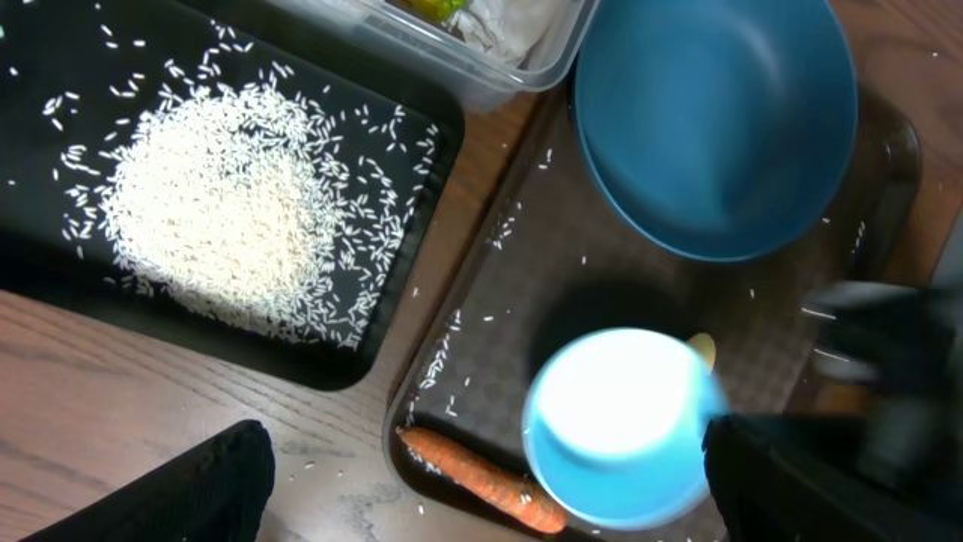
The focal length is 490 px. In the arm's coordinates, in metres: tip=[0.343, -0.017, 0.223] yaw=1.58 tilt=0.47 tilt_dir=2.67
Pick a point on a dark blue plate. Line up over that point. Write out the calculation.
Dark blue plate: at (716, 77)
Going straight down, the gripper lands at: (400, 308)
Gap right in the picture ≈ 0.226 m
Gap up in the picture ≈ 0.167 m
Picture right, in the arm's axes = (cos(yaw), sin(yaw)) = (cos(1.58), sin(1.58)) = (-0.009, 1.000)
Picture up, in the arm's axes = (-sin(yaw), cos(yaw)) = (-1.000, -0.009)
Move = gap right × picture right + gap up × picture up = 0.226 × (-0.009, 1.000) + 0.167 × (-1.000, -0.009) = (-0.169, 0.224) m
Goal = tip + move = (0.343, -0.017) + (-0.169, 0.224) = (0.174, 0.207) m
Length of the move = √((-0.169)² + 0.224²) = 0.281 m
Already lined up (within 0.02 m)? 0.281 ≥ 0.02, so no
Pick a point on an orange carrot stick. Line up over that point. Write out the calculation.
Orange carrot stick: at (513, 494)
Going straight down, the gripper lands at: (400, 308)
Gap right in the picture ≈ 0.074 m
Gap up in the picture ≈ -0.124 m
Picture right, in the arm's axes = (cos(yaw), sin(yaw)) = (cos(1.58), sin(1.58)) = (-0.009, 1.000)
Picture up, in the arm's axes = (-sin(yaw), cos(yaw)) = (-1.000, -0.009)
Move = gap right × picture right + gap up × picture up = 0.074 × (-0.009, 1.000) + (-0.124) × (-1.000, -0.009) = (0.123, 0.075) m
Goal = tip + move = (0.343, -0.017) + (0.123, 0.075) = (0.466, 0.058) m
Length of the move = √(0.123² + 0.075²) = 0.144 m
Already lined up (within 0.02 m)? 0.144 ≥ 0.02, so no
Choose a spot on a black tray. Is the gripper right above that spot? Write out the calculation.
Black tray: at (57, 53)
Going straight down, the gripper lands at: (400, 308)
Gap right in the picture ≈ -0.192 m
Gap up in the picture ≈ 0.145 m
Picture right, in the arm's axes = (cos(yaw), sin(yaw)) = (cos(1.58), sin(1.58)) = (-0.009, 1.000)
Picture up, in the arm's axes = (-sin(yaw), cos(yaw)) = (-1.000, -0.009)
Move = gap right × picture right + gap up × picture up = -0.192 × (-0.009, 1.000) + 0.145 × (-1.000, -0.009) = (-0.143, -0.193) m
Goal = tip + move = (0.343, -0.017) + (-0.143, -0.193) = (0.200, -0.210) m
Length of the move = √((-0.143)² + (-0.193)²) = 0.240 m
Lined up (within 0.02 m)? 0.240 ≥ 0.02, so no
